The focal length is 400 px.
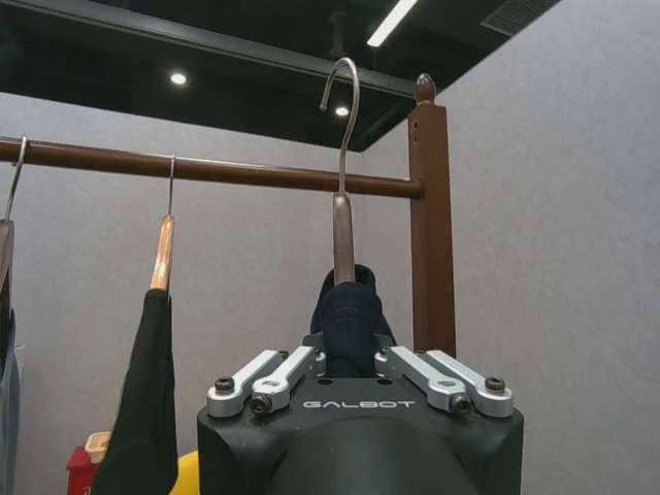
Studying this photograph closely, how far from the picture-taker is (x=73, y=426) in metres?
0.940

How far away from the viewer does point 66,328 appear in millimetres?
951

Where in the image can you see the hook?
[356, 101]

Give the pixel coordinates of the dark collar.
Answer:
(350,310)

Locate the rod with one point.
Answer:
(238, 171)

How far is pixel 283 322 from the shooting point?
115.7 centimetres

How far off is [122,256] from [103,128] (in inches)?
13.10

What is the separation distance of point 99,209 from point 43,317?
0.282 meters

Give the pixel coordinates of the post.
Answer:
(432, 217)

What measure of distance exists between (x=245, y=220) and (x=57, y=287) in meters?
0.489

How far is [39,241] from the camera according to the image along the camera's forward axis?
94.6 centimetres

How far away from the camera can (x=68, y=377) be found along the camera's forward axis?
3.101 ft

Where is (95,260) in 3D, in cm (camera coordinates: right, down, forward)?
(-56.7, 2.6, 98.9)

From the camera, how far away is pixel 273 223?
118.5 centimetres

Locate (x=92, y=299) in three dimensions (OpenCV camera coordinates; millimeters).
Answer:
(-568, 121, 978)

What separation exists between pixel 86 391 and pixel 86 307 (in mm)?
198

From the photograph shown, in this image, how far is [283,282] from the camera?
46.36 inches

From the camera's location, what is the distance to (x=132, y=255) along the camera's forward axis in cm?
102.4
